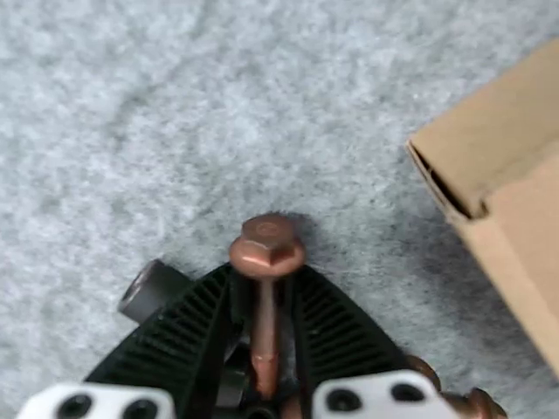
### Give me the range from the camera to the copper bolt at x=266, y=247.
approximately 4.2 in

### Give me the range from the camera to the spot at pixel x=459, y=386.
approximately 5.7 in

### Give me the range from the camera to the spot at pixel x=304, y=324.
approximately 3.9 in

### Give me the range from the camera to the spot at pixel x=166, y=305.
approximately 4.1 in

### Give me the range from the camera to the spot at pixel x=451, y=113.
approximately 4.2 in

